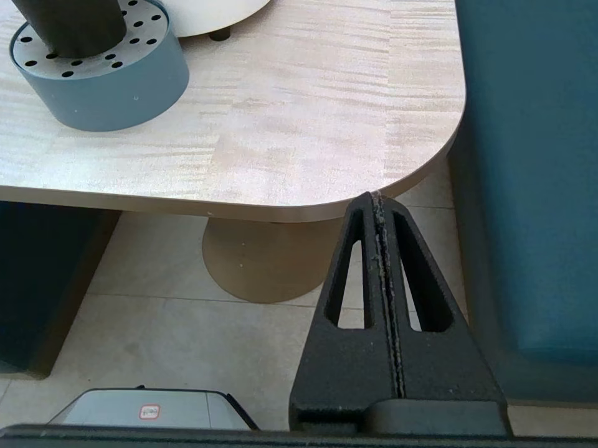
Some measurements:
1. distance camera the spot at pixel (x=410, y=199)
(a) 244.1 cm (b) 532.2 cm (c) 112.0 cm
c
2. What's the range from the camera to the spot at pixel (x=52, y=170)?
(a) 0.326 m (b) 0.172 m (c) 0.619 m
a
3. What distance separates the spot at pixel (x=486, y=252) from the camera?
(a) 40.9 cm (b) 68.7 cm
b
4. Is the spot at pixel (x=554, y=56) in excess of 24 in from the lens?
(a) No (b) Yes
b
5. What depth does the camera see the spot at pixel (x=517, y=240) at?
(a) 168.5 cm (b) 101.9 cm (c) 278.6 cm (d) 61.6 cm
d
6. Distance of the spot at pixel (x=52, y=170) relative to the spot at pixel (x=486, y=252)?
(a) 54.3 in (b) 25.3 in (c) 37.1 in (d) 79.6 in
b
